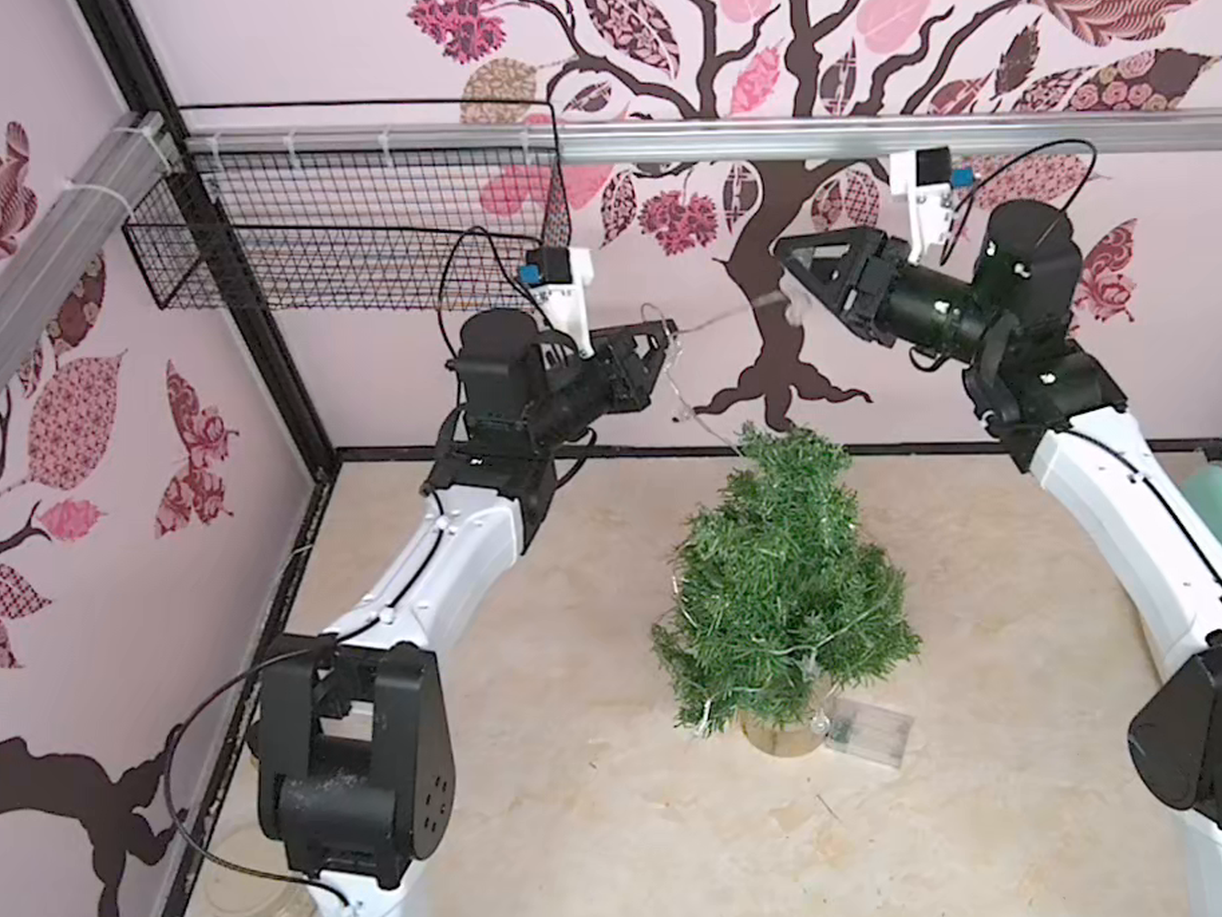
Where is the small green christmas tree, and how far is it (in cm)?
(775, 604), 74.8 cm
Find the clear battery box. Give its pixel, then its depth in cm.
(867, 731), 98.2 cm
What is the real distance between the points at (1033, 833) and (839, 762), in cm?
19.3
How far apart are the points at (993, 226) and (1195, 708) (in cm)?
33.2
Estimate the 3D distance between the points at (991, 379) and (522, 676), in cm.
59.5
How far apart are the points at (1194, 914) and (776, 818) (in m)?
0.391
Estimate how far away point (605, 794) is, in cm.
95.0
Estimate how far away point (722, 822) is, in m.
0.925
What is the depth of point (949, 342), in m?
0.727
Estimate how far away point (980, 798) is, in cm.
93.9
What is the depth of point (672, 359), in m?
0.852
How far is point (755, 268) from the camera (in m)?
1.094
